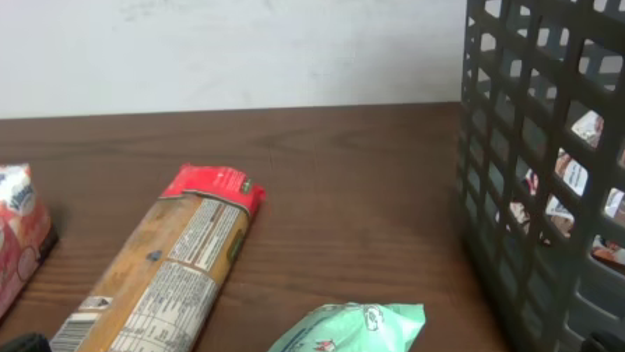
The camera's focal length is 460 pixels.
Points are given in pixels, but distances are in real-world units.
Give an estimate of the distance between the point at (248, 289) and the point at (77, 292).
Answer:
131mm.
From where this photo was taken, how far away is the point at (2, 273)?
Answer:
296mm.
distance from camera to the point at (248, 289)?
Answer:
333mm.
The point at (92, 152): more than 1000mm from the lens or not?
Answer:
No.
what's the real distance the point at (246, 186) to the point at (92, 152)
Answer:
234mm.
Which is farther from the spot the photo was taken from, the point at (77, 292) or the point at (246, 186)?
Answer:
The point at (246, 186).
